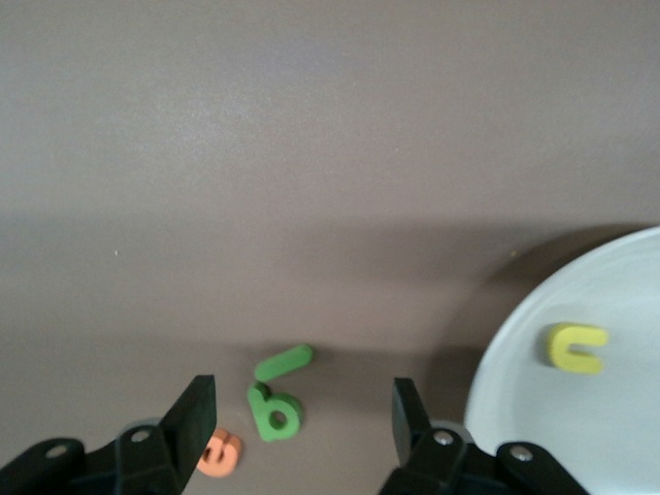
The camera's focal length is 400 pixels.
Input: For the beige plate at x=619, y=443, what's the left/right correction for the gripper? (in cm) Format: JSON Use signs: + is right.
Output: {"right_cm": 16.0}
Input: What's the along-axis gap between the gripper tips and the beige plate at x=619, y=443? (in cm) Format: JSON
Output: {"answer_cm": 3.5}
